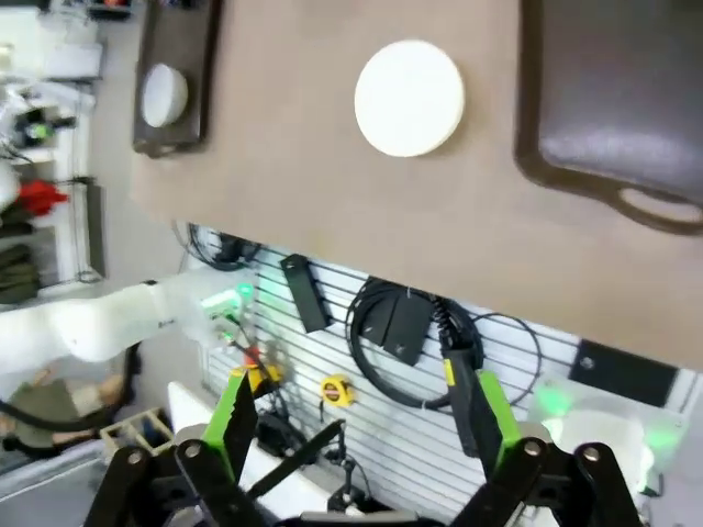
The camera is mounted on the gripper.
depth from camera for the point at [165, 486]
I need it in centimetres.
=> 8.8cm
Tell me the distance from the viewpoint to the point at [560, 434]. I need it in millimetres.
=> 447mm
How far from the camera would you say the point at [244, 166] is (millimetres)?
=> 566mm
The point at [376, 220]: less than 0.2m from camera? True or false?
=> False
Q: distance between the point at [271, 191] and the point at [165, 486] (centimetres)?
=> 48.8cm
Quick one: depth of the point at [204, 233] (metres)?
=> 0.858m
